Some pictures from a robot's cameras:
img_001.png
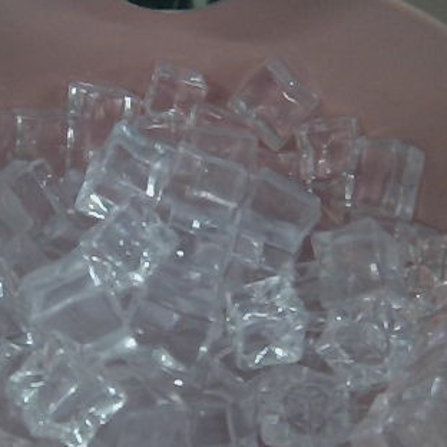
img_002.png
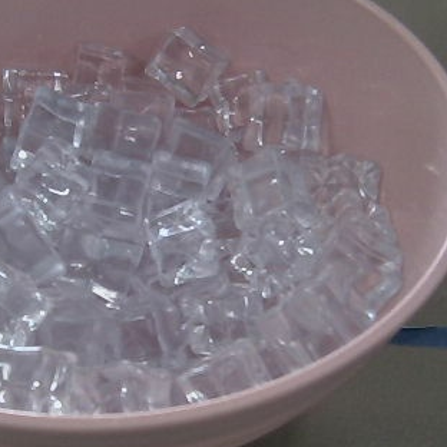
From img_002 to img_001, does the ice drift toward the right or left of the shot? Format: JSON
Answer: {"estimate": "right"}
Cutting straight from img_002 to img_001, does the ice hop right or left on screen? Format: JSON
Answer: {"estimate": "right"}
